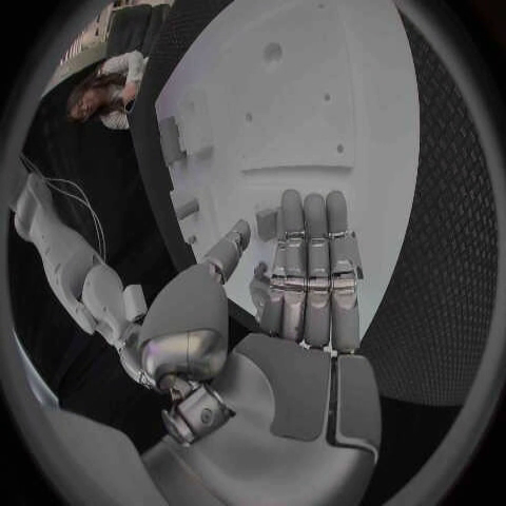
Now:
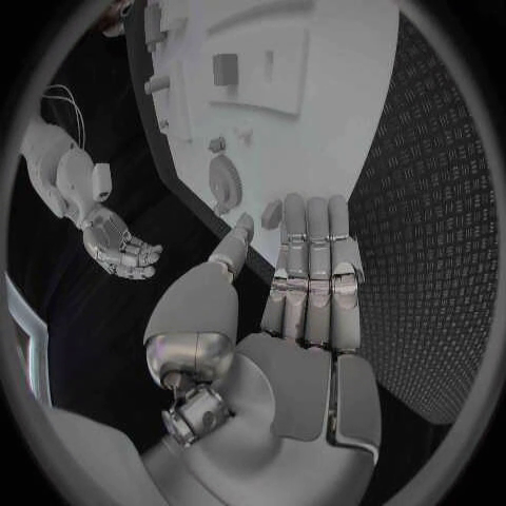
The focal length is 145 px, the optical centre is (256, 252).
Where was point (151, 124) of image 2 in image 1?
[167, 227]
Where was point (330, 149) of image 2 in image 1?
[366, 275]
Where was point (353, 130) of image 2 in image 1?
[383, 260]
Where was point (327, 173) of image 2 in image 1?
[363, 290]
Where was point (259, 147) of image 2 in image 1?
hidden
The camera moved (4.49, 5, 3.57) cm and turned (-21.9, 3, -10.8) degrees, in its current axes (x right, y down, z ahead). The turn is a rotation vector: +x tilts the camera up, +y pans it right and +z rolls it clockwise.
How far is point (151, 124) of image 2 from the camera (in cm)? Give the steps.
Same point in image 1: (167, 227)
Lens distortion: too large to triangulate
Depth by eye ≈ 31.5 cm
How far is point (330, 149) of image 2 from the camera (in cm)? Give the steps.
Same point in image 1: (366, 275)
Lens distortion: too large to triangulate
Depth by eye ≈ 8.5 cm
